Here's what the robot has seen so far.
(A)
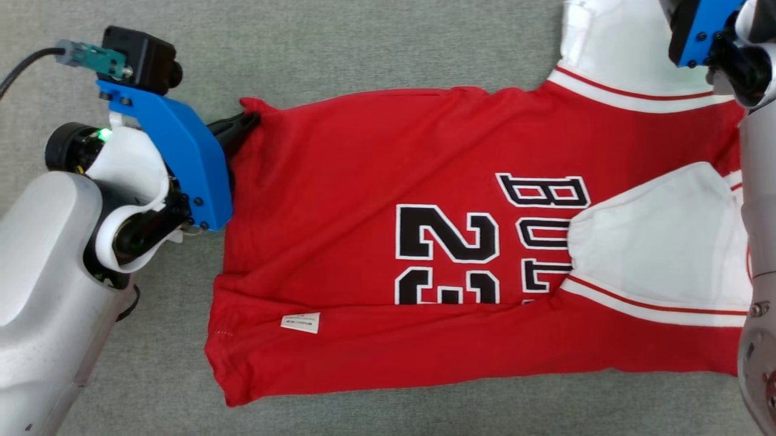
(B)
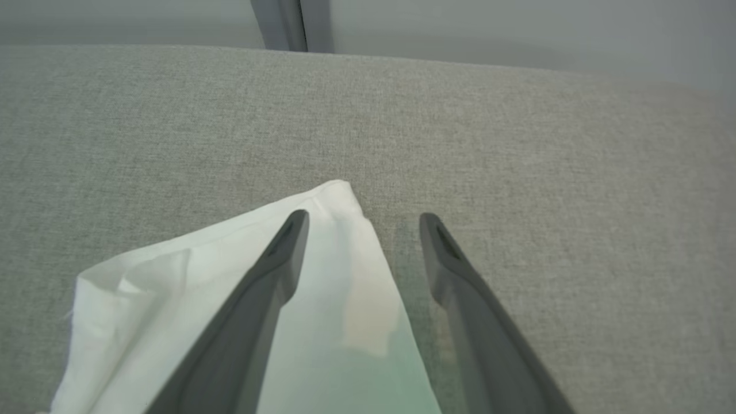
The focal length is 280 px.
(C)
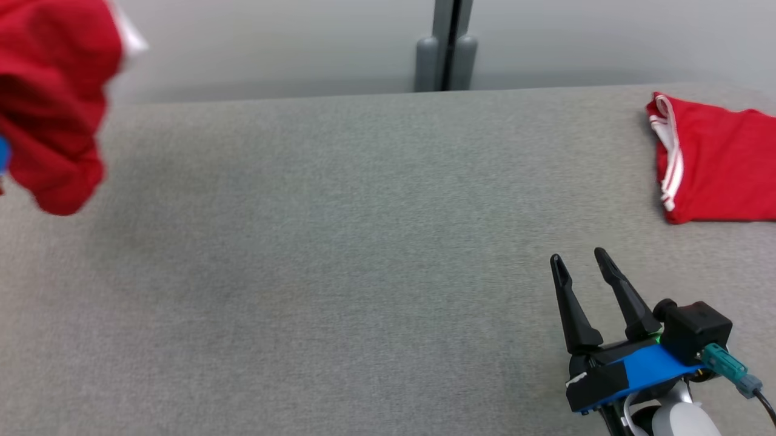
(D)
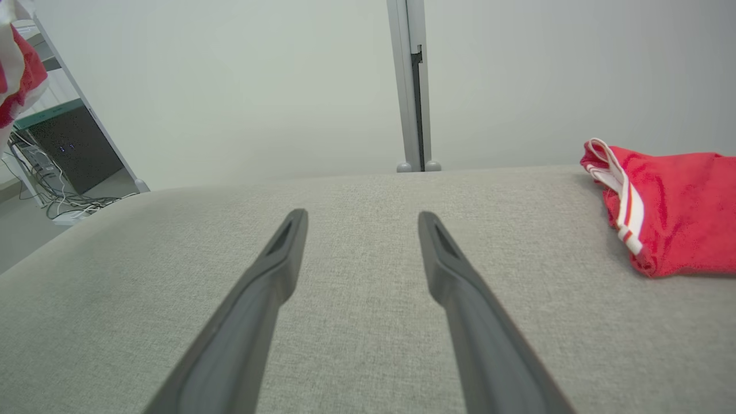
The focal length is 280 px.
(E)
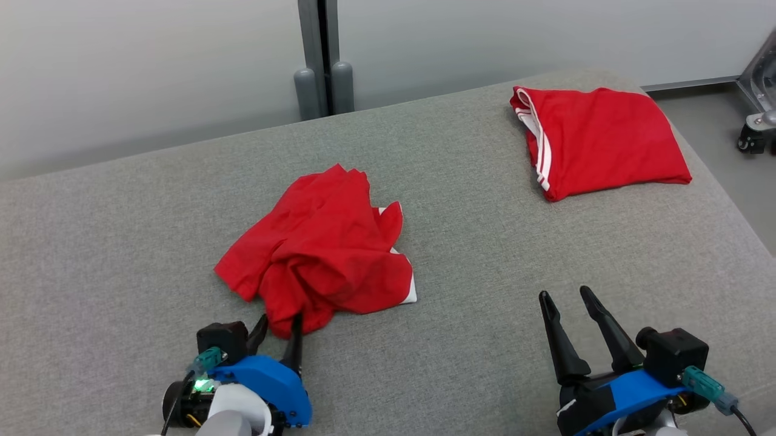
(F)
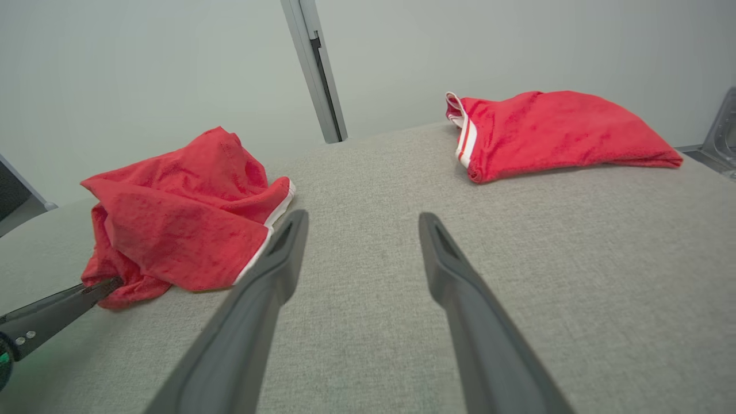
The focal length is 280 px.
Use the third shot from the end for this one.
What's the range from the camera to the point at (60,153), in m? It's roughly 1.600 m from the lens.
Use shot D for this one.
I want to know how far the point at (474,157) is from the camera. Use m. The depth is 0.655 m.
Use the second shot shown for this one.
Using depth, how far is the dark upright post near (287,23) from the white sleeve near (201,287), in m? Around 0.423 m, point to point.
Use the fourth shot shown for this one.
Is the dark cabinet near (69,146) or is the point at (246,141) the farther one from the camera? I think the dark cabinet near (69,146).
